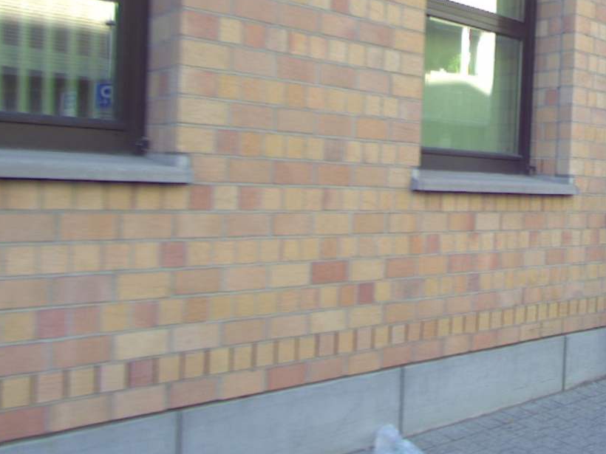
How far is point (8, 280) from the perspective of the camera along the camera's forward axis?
9.88 feet

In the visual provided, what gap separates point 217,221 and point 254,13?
0.96 m

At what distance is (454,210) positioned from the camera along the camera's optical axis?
14.5ft

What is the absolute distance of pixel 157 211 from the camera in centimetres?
333

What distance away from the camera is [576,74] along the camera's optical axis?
5062 millimetres

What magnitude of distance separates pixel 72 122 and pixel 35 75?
0.80ft

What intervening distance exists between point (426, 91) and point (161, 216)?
171 centimetres

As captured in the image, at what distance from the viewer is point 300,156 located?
3.74 m

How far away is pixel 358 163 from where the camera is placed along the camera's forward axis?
12.9ft

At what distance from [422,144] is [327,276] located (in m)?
0.95

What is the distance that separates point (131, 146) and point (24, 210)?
0.69 metres

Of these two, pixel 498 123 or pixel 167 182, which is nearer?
pixel 167 182

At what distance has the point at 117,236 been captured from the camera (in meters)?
3.27

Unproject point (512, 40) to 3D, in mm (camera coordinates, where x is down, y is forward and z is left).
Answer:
(-1389, 5460, -1613)

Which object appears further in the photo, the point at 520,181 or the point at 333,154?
the point at 520,181

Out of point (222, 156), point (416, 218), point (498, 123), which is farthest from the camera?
point (498, 123)

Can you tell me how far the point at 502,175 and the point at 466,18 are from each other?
1.05 metres

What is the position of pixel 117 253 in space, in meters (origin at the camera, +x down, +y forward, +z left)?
(0.11, 3.26, 0.77)

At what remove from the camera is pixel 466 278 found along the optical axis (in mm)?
4510

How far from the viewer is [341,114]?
3861 millimetres

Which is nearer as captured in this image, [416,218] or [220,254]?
[220,254]

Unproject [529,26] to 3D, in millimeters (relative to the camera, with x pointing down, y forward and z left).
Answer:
(-1432, 5216, -1677)

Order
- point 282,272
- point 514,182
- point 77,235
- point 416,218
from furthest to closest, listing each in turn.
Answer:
point 514,182, point 416,218, point 282,272, point 77,235
